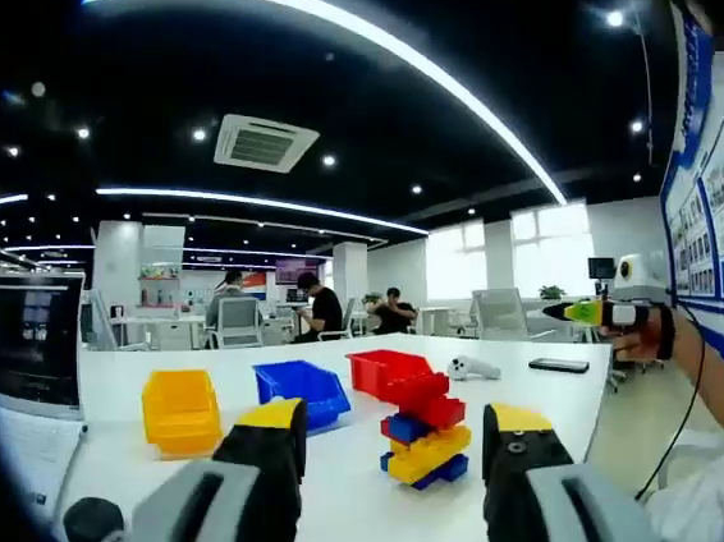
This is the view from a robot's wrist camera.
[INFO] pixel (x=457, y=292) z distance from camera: 5.40 m
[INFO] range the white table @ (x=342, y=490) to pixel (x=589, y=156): 4.24 m
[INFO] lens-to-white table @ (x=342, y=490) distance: 0.21 m
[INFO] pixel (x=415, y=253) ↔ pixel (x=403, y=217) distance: 1.08 m
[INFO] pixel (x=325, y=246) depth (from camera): 6.64 m
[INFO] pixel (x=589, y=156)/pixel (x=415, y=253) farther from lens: pixel (x=415, y=253)
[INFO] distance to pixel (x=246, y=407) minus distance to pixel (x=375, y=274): -6.46 m
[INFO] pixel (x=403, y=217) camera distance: 5.46 m
